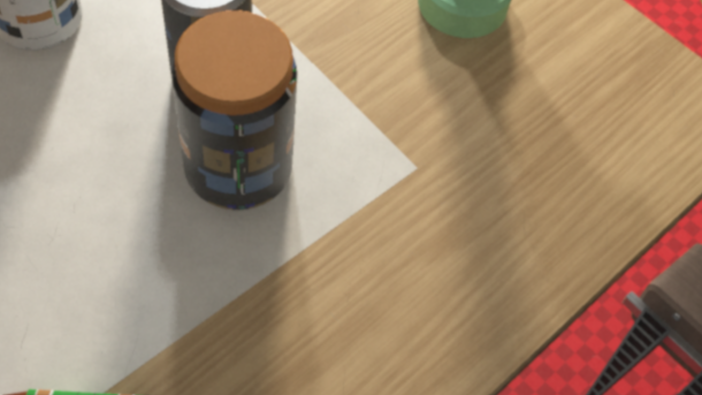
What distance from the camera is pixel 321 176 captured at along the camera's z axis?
738mm

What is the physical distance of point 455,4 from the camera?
79.0 centimetres

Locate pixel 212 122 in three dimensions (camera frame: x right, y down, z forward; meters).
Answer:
(-0.089, -0.048, 0.613)

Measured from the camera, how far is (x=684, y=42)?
70.80 inches

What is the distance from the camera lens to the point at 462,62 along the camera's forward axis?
2.639 ft

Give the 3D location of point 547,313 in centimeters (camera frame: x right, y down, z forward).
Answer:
(14.0, 8.3, 69.8)

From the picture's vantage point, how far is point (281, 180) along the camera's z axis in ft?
2.319

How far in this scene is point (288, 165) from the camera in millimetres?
704

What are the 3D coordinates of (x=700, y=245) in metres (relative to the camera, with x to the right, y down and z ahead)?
(0.217, 0.030, 0.611)

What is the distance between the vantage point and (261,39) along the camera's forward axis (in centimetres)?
62.4

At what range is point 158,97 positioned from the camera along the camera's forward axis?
76.3cm

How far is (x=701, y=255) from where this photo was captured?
60.6 centimetres
